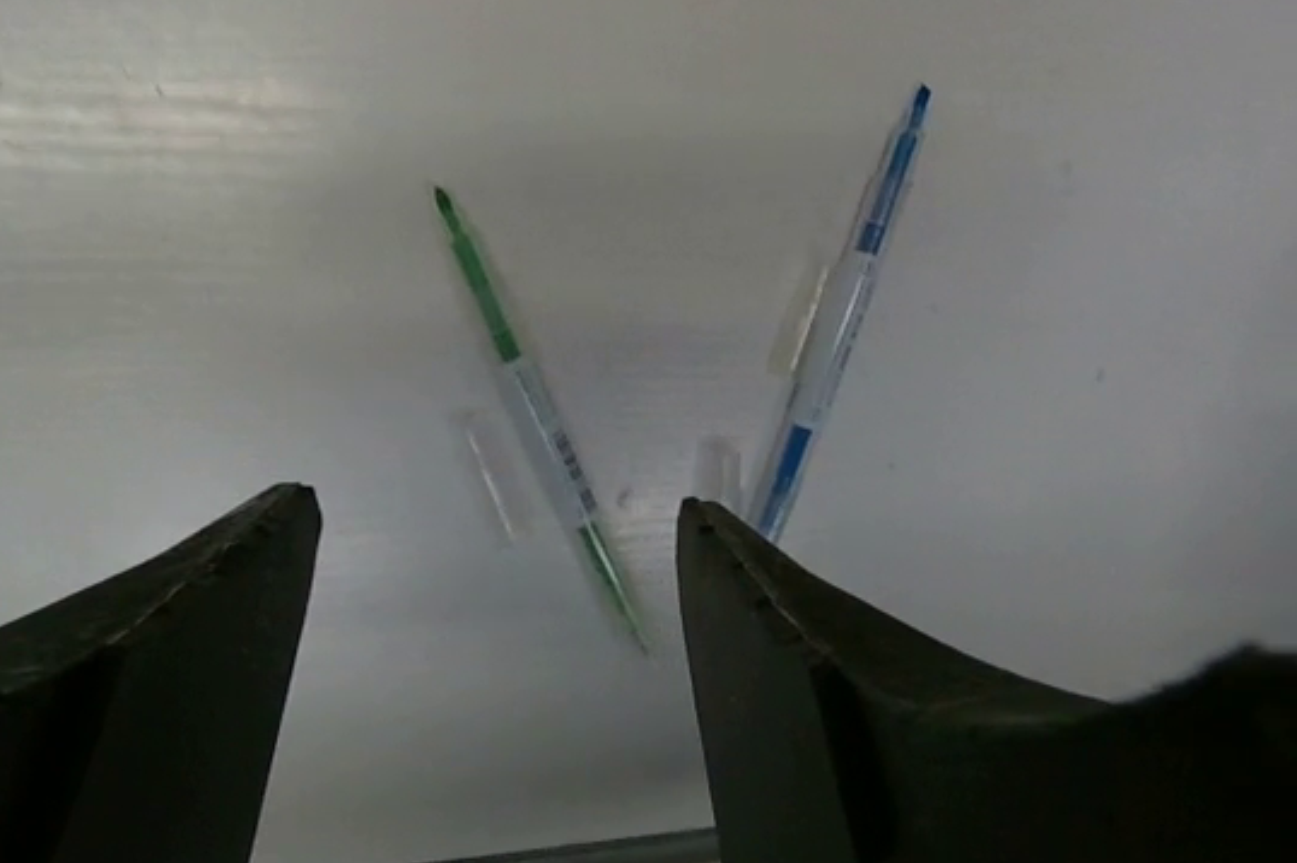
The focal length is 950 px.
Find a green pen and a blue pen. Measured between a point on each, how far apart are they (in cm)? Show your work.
Green pen: at (572, 497), depth ≈ 25.2 cm
Blue pen: at (847, 292), depth ≈ 25.4 cm
Offset in the image plane ≈ 9.2 cm
Depth offset = 25.4 - 25.2 = 0.2 cm
Total distance = √(offset in the image plane² + depth offset²) = √(9.2² + 0.2²) = 9.2 cm
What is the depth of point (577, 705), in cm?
26.9
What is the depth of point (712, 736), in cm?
12.3
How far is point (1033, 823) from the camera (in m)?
0.051
